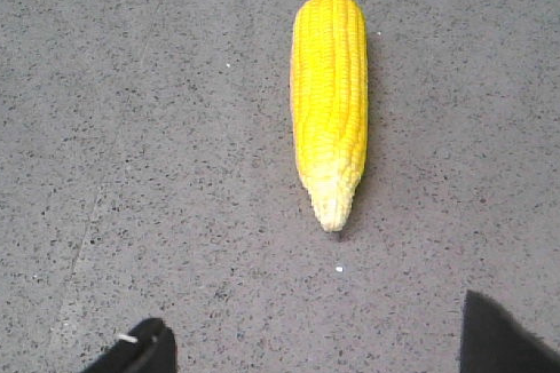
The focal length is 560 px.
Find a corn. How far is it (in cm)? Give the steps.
Position in the image: (329, 79)
Opposite edges: (292, 112), (367, 112)
Apparent size = 367 - 292 = 75 px
Real size ≈ 4.5 cm
Distance = focal length × real size / apparent size = 560 × 4.5 / 75 = 33.6 cm
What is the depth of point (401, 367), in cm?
28.8
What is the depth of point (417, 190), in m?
0.353
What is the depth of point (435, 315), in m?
0.305
